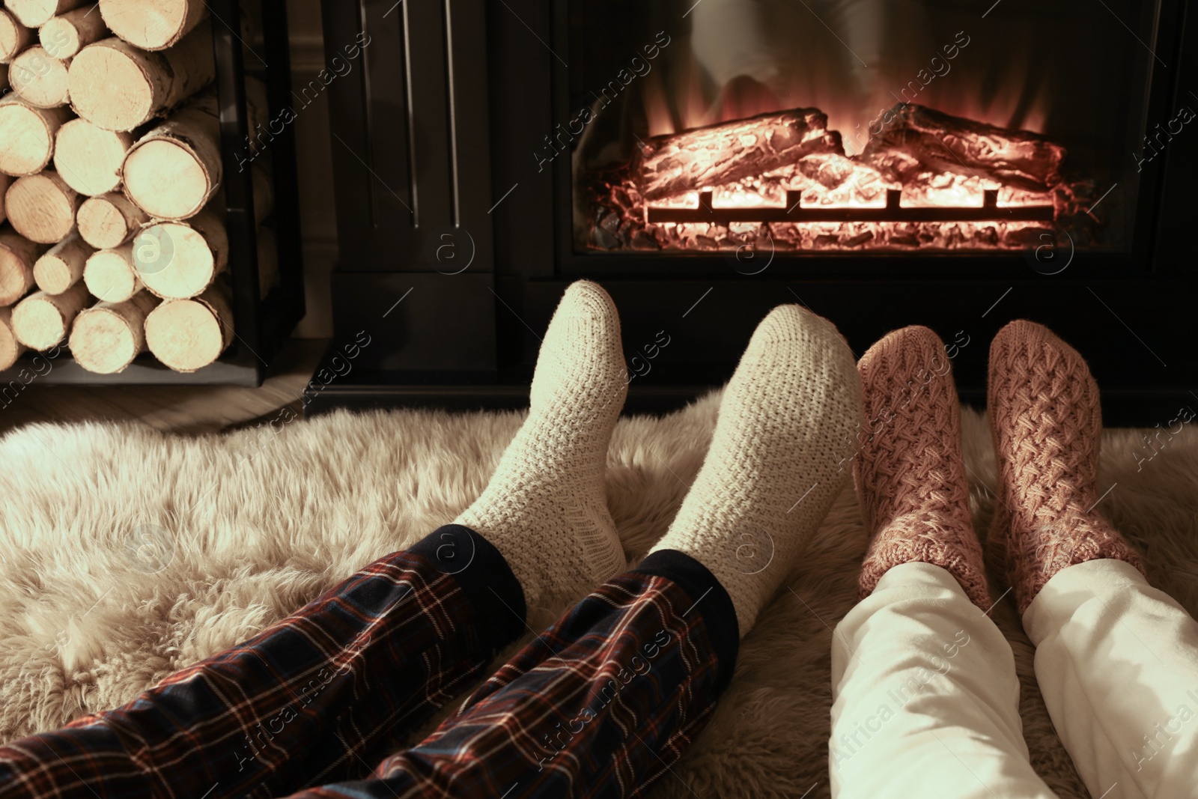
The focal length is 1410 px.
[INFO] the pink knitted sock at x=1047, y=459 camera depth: 1.11 m
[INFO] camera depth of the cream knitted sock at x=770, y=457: 1.08 m
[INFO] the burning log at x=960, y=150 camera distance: 1.47 m
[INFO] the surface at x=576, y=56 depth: 1.42 m
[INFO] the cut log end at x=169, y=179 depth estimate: 1.33 m
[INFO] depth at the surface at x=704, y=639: 0.94 m
